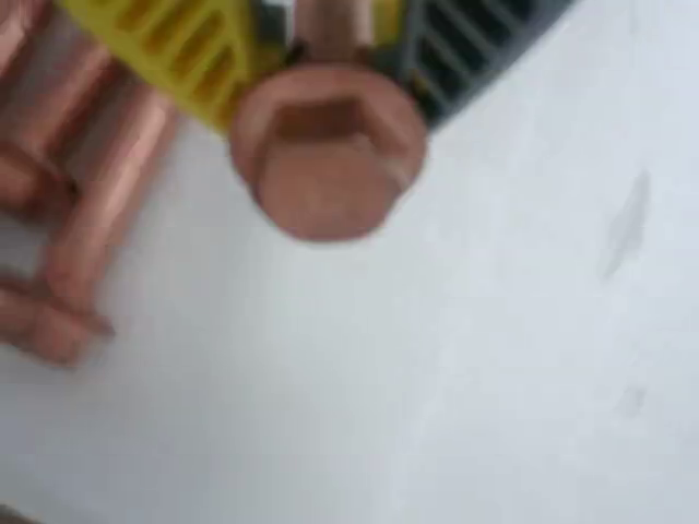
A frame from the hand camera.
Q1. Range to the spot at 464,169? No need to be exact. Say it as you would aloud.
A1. Sixteen centimetres

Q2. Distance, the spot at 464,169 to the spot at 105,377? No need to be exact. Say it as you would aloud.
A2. Fourteen centimetres

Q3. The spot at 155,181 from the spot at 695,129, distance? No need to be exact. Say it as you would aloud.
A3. Eighteen centimetres

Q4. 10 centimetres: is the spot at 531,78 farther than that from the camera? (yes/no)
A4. Yes

